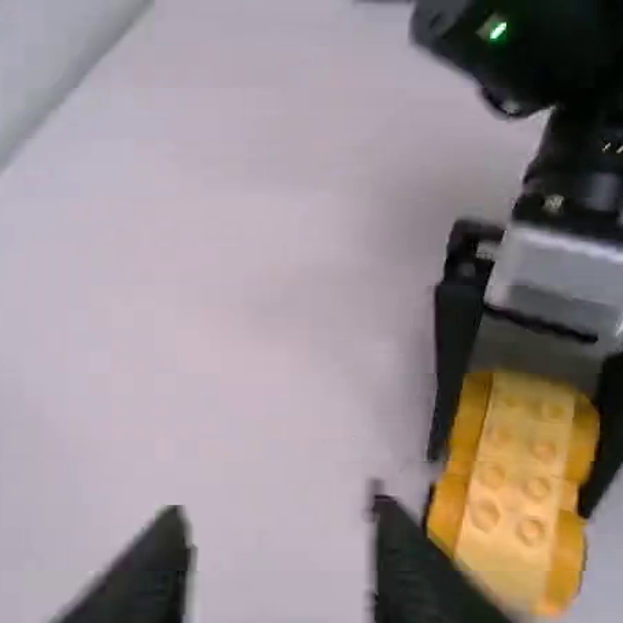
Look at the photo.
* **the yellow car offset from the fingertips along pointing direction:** 87 millimetres.
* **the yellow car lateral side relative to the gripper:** Right.
